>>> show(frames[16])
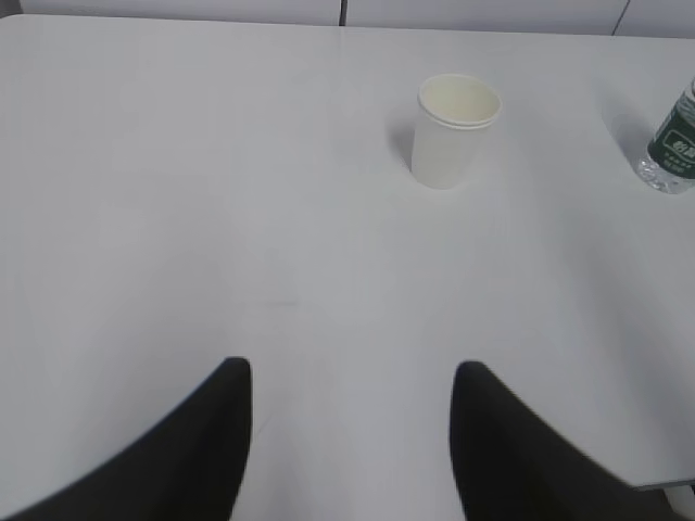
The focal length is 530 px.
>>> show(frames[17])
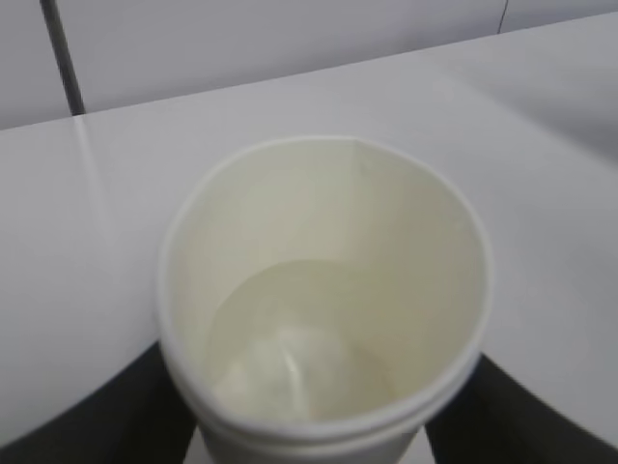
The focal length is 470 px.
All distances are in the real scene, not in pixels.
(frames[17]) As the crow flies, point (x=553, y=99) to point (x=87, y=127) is 317 mm.
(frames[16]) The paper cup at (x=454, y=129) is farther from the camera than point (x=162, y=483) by 365 mm.
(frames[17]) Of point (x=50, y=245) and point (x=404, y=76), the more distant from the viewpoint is point (x=404, y=76).
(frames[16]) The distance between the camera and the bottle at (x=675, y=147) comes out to 501 mm.
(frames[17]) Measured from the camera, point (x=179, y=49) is 316 mm away.
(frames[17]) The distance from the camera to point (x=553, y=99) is 347 mm.
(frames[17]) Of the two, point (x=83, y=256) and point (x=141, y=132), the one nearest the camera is point (x=83, y=256).
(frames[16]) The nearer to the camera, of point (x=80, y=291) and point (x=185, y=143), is point (x=80, y=291).
